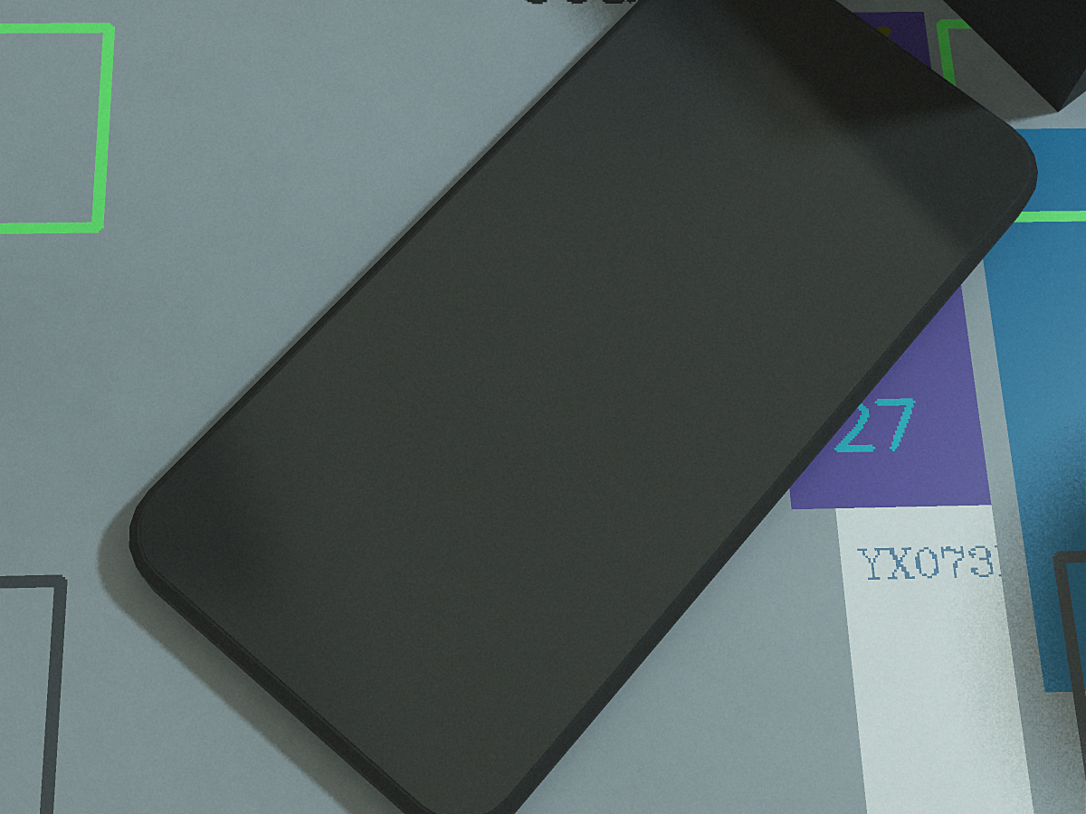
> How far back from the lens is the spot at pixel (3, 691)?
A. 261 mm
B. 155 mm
A. 261 mm
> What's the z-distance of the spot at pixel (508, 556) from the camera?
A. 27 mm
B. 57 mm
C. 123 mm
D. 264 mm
D. 264 mm
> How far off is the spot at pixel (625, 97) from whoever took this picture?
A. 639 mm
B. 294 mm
B. 294 mm
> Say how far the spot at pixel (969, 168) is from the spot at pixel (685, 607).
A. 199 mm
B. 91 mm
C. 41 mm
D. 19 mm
B. 91 mm
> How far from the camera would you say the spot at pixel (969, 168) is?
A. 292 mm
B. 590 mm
A. 292 mm
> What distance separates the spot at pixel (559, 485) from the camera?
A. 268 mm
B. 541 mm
A. 268 mm
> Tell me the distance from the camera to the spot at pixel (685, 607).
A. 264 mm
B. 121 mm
A. 264 mm
